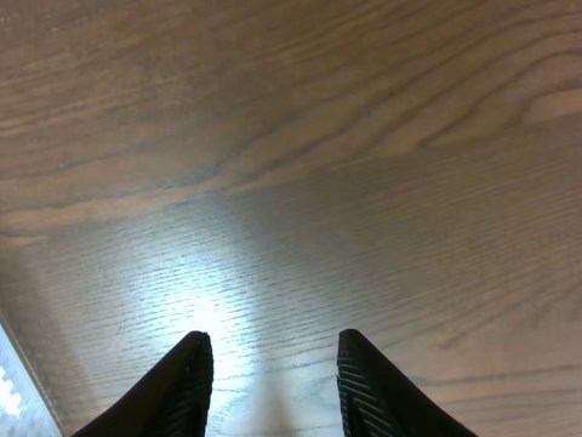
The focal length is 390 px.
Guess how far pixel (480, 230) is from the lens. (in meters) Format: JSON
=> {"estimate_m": 0.316}
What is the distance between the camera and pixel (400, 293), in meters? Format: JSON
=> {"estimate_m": 0.328}
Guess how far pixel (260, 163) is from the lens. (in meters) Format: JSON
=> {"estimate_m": 0.284}
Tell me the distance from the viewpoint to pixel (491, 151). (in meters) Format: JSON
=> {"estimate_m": 0.296}
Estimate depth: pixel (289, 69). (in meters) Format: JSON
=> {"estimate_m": 0.266}
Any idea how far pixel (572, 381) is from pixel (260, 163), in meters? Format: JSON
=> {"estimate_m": 0.348}
